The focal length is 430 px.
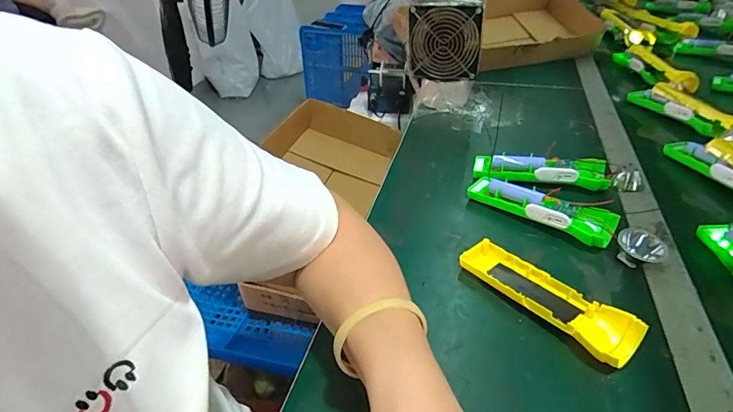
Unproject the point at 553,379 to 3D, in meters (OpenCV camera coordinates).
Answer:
(0.150, 0.140, 0.344)

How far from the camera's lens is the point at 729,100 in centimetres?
80.9

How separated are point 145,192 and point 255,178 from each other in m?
0.070

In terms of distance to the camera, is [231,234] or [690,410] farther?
[690,410]

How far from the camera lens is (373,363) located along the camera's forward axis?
0.228 m

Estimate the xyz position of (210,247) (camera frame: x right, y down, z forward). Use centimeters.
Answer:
(-9.0, 2.4, 24.8)

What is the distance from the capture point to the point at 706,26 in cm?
113.7

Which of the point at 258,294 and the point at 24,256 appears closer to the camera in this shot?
the point at 24,256

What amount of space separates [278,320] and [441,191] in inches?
12.14

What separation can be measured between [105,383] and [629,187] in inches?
23.47

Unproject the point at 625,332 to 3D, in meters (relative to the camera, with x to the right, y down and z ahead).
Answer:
(0.218, 0.106, 0.359)

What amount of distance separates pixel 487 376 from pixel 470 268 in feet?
0.371

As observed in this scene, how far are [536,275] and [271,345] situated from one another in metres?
0.397

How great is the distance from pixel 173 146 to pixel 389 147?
0.682 meters

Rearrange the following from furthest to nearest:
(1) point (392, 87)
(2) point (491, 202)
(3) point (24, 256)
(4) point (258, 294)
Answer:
(1) point (392, 87) > (4) point (258, 294) > (2) point (491, 202) > (3) point (24, 256)

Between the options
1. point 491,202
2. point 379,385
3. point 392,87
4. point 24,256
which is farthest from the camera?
point 392,87

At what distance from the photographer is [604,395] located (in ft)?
1.090

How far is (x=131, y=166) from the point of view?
0.200 metres

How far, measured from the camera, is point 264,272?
302mm

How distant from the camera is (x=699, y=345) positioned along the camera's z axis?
364 mm

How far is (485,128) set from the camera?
0.703 metres

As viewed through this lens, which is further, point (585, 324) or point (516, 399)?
point (585, 324)

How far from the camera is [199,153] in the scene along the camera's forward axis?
9.15 inches
